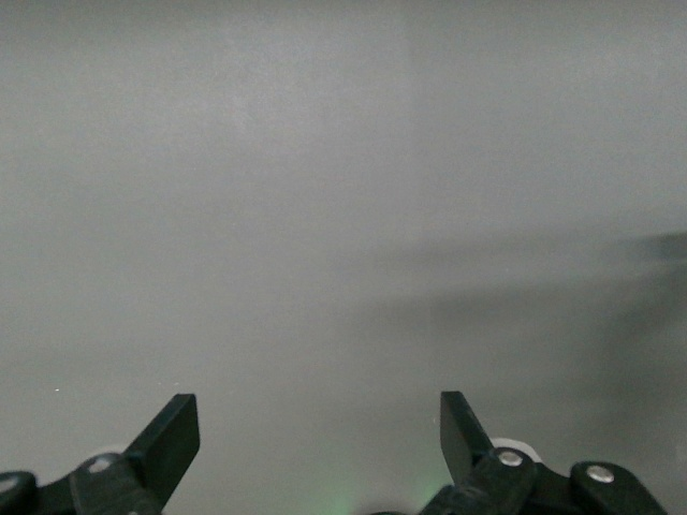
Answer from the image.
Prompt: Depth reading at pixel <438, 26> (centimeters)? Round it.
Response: roughly 48 cm

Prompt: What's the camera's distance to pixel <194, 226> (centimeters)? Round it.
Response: roughly 55 cm

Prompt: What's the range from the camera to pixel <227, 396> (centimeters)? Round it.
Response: roughly 61 cm

